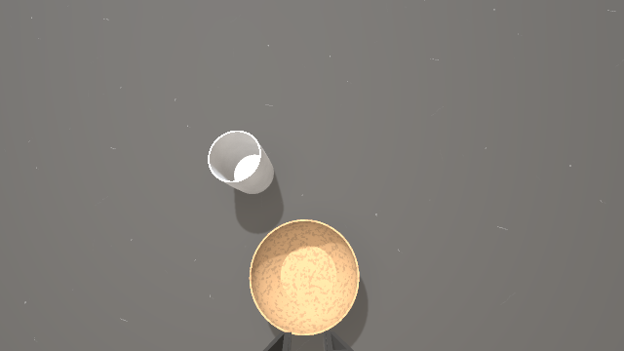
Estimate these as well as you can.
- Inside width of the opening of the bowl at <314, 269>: 9.6 centimetres
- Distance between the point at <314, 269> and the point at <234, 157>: 14.5 centimetres
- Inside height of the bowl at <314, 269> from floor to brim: 3.3 centimetres
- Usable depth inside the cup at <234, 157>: 5.9 centimetres
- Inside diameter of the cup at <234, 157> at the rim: 4.9 centimetres
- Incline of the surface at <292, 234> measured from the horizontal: 55°
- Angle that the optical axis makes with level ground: 73°
